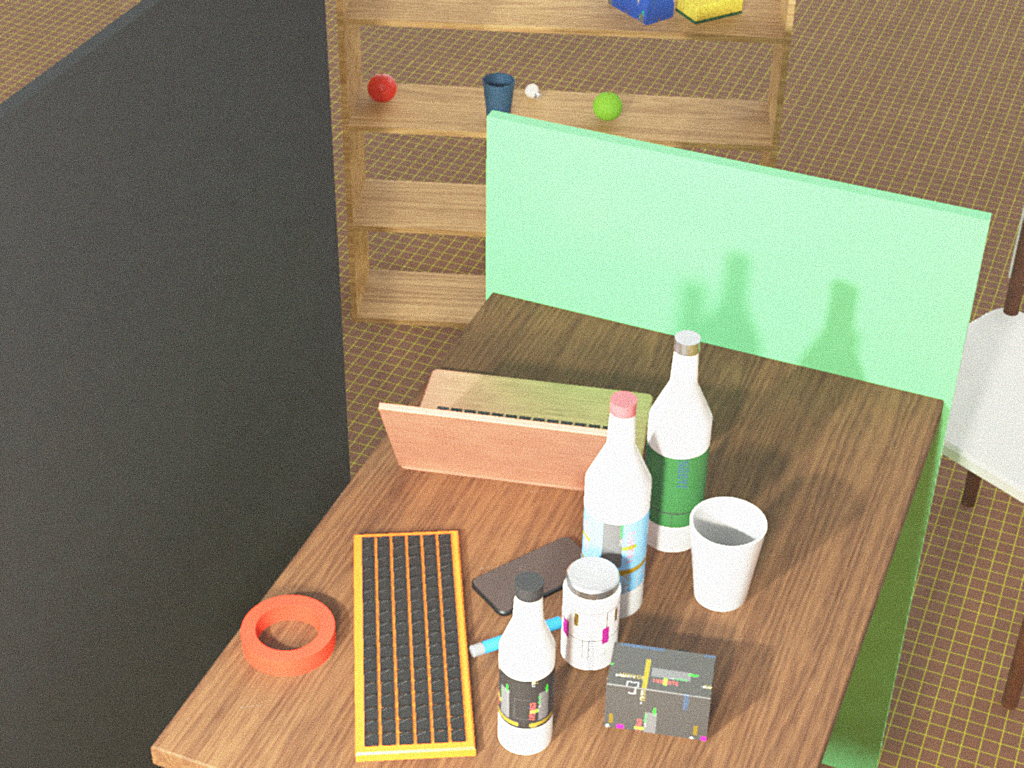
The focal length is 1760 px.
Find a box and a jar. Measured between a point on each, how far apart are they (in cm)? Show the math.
Box: pixel (659, 691), depth ~ 191.9 cm
Jar: pixel (590, 613), depth ~ 197.4 cm
Difference across the image ~ 10.6 cm
Depth difference = 197.4 - 191.9 = 5.5 cm
Distance = sqrt(difference across the image**2 + depth difference**2) = sqrt(10.6**2 + 5.5**2) = 11.9 cm
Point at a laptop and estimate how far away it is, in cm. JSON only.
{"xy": [502, 437], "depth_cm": 216.4}
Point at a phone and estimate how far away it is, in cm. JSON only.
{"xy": [536, 560], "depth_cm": 217.1}
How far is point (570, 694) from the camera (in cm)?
200.5
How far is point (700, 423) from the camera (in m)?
2.091
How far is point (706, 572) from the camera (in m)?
2.080
